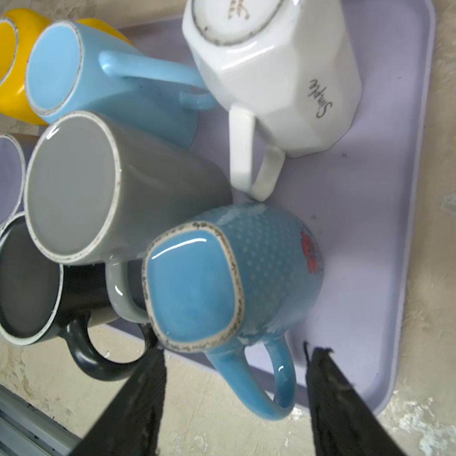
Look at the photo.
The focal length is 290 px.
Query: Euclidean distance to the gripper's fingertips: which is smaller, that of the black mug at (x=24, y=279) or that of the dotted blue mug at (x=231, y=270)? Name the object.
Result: the dotted blue mug
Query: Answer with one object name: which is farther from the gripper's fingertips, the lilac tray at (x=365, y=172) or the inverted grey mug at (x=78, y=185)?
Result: the lilac tray
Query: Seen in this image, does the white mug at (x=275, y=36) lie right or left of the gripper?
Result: right
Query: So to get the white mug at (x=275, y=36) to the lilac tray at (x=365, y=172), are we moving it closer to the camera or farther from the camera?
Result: farther
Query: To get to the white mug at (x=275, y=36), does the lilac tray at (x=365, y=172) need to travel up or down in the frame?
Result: up
